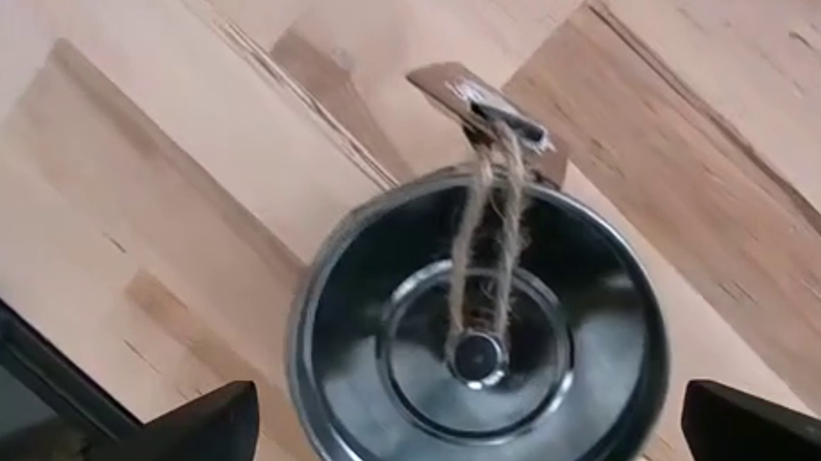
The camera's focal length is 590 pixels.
To aim straight at the silvery round pot at x=480, y=354, how far up or down in the gripper frame should the gripper travel? Tell me briefly.
It's 6 millimeters up.
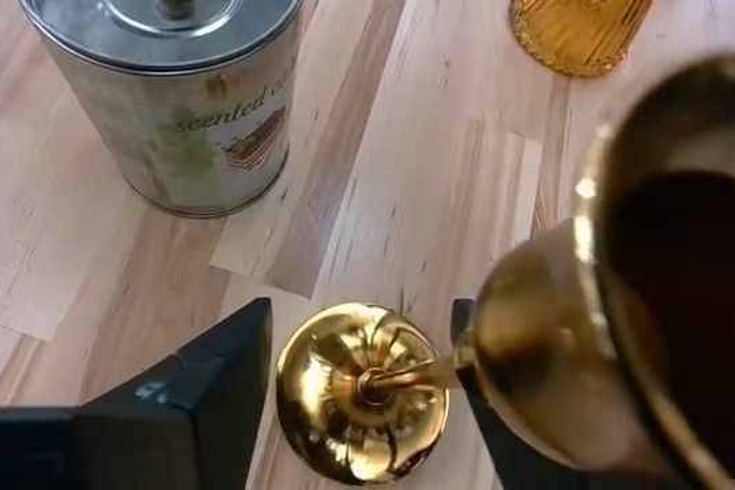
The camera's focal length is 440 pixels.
To aim straight at the short gold candlestick at x=362, y=392, how far up or down in the gripper frame should the gripper travel? Tell me briefly.
It's 54 millimeters down.
